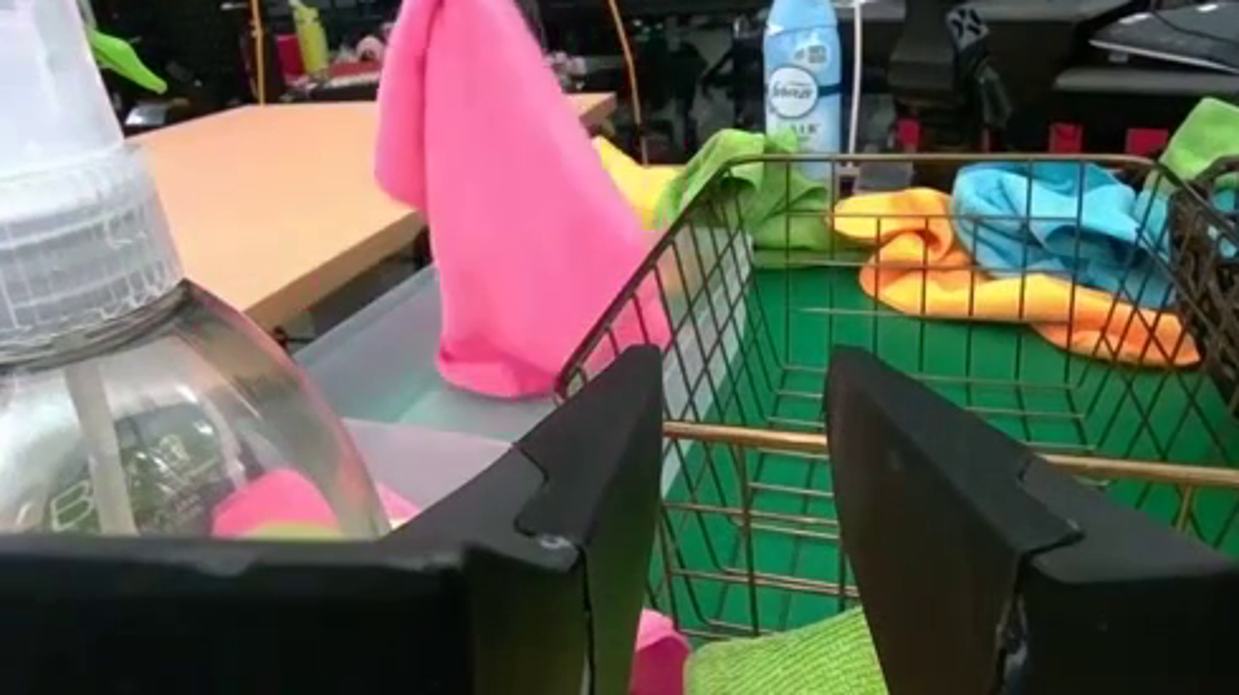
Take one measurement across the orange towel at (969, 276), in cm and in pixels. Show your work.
True span ~ 21.6 cm
Edges: (835, 209), (1142, 363)
Apparent span = sqrt((1142 - 835)**2 + (363 - 209)**2) = 343 px
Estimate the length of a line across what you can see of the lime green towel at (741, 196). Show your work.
True span ~ 13.1 cm
Edges: (662, 190), (831, 204)
Apparent span = sqrt((831 - 662)**2 + (204 - 190)**2) = 170 px
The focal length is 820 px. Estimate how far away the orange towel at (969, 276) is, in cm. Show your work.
Distance from the camera = focal length * true span / apparent span = 820 * 21.6 / 343 = 51.6 cm
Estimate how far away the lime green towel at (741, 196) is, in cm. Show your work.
Distance from the camera = focal length * true span / apparent span = 820 * 13.1 / 170 = 63.2 cm
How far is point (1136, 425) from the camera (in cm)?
40.7
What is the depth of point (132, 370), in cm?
11.6
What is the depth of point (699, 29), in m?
3.49
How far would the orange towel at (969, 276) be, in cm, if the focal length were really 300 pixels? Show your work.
Distance from the camera = focal length * true span / apparent span = 300 * 21.6 / 343 = 18.9 cm
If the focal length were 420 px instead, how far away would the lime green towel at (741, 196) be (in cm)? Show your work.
Distance from the camera = focal length * true span / apparent span = 420 * 13.1 / 170 = 32.4 cm
